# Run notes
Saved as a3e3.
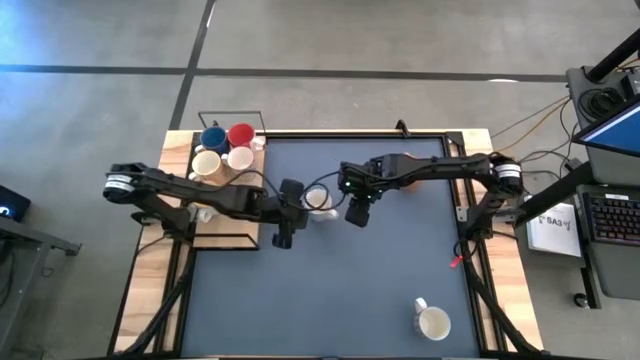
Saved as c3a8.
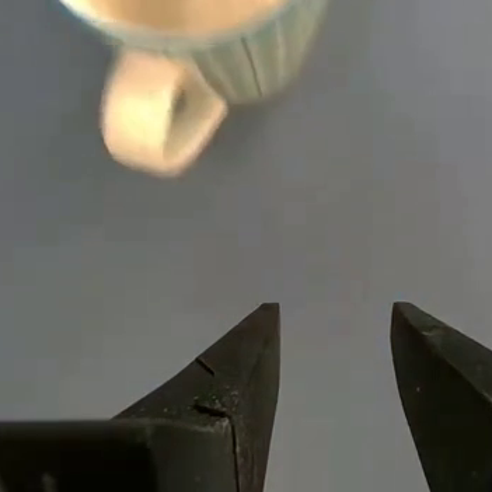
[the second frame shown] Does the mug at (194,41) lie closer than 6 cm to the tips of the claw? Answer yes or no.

No.

